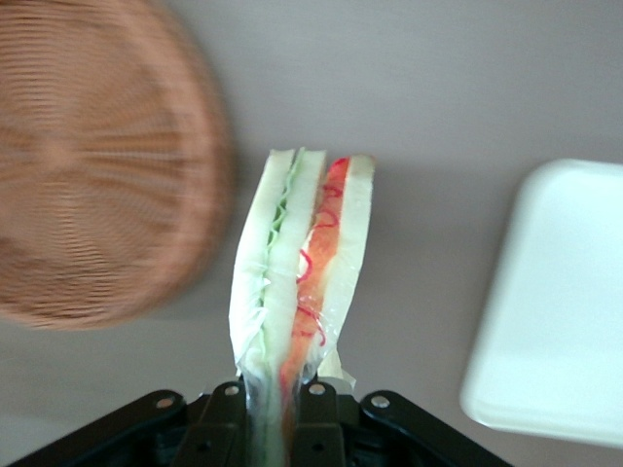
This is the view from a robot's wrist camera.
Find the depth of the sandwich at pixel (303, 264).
I'd say 0.133 meters.

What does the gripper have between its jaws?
It is holding a wrapped sandwich.

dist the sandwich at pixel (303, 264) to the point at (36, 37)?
Around 0.305 meters, point to point.

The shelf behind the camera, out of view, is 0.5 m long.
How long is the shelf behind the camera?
The shelf is 0.5 m long.

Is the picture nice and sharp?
No, it's rather blurry.

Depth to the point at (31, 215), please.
0.339 meters or so.

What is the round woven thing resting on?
It is resting on a plain grey surface.

